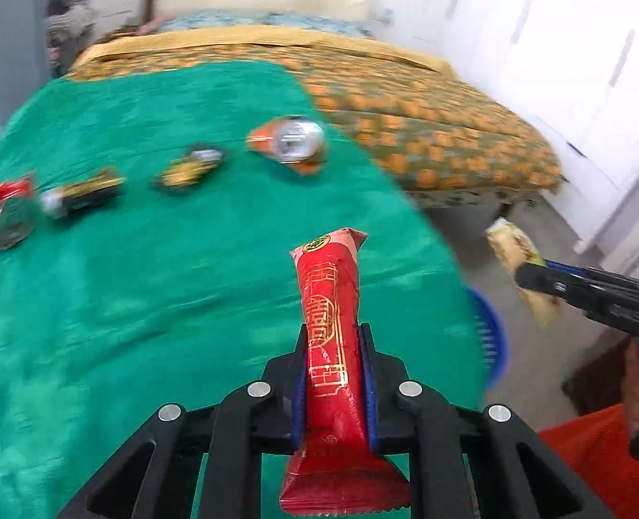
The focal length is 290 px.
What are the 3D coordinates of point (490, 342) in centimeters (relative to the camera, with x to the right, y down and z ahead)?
(34.9, 17.1, 51.0)

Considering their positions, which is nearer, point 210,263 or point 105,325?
point 105,325

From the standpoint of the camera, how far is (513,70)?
1.400 metres

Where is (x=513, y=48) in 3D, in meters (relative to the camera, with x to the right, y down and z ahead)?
(1.350, -1.525, 1.325)

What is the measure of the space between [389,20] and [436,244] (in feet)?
9.103

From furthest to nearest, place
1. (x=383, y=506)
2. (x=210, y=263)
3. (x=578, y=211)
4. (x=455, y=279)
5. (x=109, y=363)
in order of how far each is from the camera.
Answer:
(x=578, y=211), (x=455, y=279), (x=210, y=263), (x=109, y=363), (x=383, y=506)

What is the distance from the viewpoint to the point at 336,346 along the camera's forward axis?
0.316 feet

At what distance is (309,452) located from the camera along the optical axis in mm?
73

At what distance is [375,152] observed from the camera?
1.824 ft

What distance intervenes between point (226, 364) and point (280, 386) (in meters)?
0.094

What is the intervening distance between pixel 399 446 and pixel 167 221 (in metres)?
0.243

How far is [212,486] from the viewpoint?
0.042 metres

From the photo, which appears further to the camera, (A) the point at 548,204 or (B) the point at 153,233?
(A) the point at 548,204

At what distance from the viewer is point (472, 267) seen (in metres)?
0.975

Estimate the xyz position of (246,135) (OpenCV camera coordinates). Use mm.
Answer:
(-98, -165, 358)

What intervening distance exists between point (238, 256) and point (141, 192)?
5.42 inches

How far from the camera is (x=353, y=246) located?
0.444 ft

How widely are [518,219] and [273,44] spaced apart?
1.453 metres

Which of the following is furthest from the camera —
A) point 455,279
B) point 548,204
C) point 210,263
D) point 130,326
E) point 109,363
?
point 548,204

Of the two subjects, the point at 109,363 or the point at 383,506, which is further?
the point at 109,363

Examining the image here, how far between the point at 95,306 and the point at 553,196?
6.967 ft

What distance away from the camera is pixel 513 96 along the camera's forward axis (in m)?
1.481

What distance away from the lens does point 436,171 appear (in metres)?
0.613
